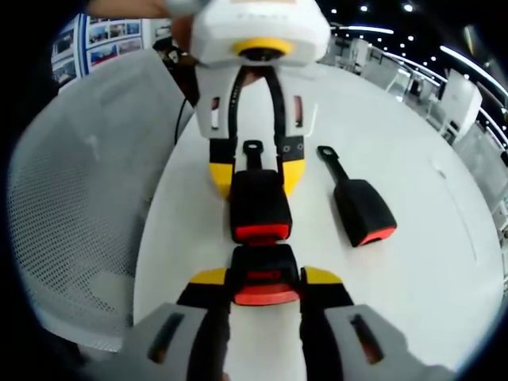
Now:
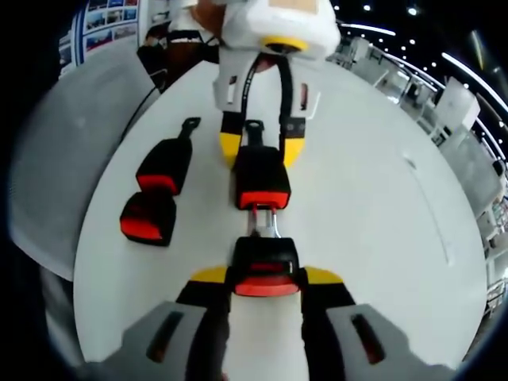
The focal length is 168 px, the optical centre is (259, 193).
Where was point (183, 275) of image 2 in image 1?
hidden
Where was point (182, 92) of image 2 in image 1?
hidden
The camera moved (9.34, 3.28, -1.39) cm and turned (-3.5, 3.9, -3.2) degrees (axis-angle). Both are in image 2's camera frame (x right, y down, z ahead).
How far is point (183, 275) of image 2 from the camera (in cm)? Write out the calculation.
Same point in image 1: hidden, so can't triangulate
Depth by eye ≈ 11.9 cm
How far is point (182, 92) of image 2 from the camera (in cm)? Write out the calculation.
Same point in image 1: hidden, so can't triangulate
Depth by eye ≈ 31.4 cm
